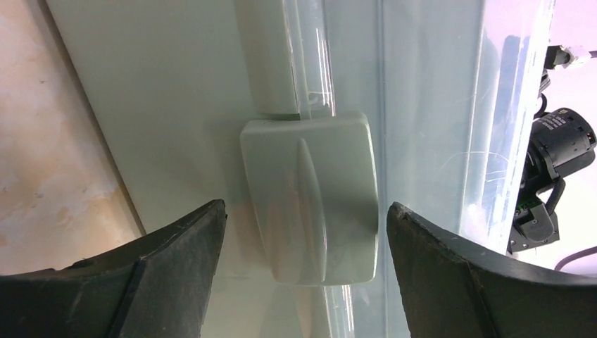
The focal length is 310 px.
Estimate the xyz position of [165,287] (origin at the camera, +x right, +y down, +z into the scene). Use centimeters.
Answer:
(-3.9, 3.4, 8.6)

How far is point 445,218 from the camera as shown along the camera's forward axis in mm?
170

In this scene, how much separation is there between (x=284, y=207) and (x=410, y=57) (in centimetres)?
8.7

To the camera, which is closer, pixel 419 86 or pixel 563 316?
pixel 563 316

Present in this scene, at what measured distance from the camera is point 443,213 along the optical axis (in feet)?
0.552

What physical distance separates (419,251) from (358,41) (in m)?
0.088

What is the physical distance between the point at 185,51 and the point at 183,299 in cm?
9.8

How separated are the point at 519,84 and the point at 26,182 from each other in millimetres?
216

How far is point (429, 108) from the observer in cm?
14.4

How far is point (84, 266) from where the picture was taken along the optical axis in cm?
7.0

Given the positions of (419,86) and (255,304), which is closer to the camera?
(419,86)

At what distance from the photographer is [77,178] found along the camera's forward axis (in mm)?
144

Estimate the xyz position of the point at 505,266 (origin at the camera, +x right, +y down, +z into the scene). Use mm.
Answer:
(48, 23, 72)

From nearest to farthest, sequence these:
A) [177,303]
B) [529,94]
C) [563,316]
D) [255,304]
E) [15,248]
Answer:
1. [563,316]
2. [177,303]
3. [15,248]
4. [529,94]
5. [255,304]

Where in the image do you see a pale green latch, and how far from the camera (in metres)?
(310, 204), 0.133 metres

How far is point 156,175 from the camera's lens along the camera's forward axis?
0.523 feet

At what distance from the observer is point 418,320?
10.6 cm

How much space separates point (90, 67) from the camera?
140 millimetres
